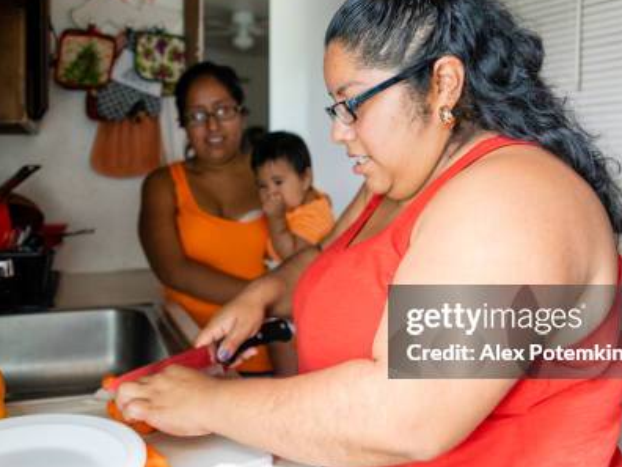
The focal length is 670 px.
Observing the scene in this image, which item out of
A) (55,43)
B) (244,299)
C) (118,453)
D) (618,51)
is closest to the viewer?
(118,453)

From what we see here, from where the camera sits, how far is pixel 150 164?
8.65 ft

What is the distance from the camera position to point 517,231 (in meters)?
0.70

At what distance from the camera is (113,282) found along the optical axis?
7.94ft

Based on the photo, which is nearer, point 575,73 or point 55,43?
point 575,73

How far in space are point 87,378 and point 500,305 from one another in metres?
1.25

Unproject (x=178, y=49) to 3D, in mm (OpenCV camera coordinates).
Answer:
(-522, -722, 2615)

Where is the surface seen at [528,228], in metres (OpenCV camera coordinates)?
(0.23, 0.00, 0.70)

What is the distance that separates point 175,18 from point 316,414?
7.35ft

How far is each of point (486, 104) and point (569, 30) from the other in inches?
55.4

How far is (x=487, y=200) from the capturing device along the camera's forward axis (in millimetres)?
716

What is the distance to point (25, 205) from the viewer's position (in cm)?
205

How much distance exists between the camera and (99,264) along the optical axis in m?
2.66

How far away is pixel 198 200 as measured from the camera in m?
2.02

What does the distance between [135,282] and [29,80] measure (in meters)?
0.86

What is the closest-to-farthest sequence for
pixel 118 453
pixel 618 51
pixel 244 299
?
pixel 118 453
pixel 244 299
pixel 618 51

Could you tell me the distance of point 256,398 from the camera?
79 centimetres

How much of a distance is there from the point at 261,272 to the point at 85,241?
920 mm

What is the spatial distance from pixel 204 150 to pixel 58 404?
111 cm

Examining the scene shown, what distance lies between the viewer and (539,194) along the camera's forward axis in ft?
2.39

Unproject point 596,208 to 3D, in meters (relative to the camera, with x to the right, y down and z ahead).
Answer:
(0.34, -0.03, 0.79)

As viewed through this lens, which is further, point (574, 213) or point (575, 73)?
point (575, 73)

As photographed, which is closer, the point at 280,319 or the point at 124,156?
the point at 280,319
